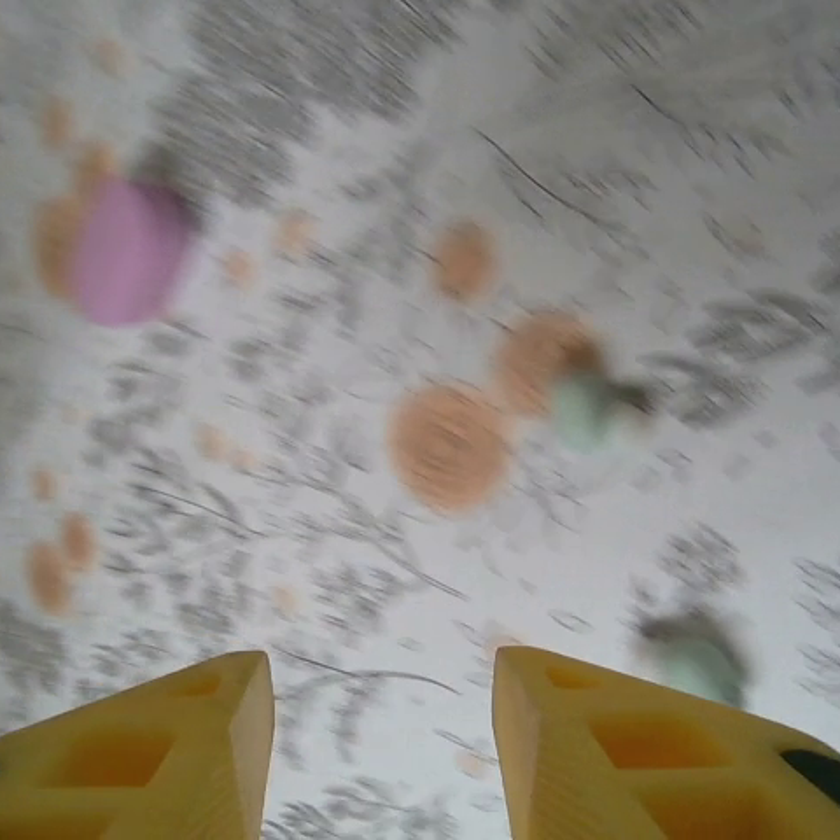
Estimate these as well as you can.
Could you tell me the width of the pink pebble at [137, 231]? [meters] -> 0.042 m.
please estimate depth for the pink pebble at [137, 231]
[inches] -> 9.6 in.
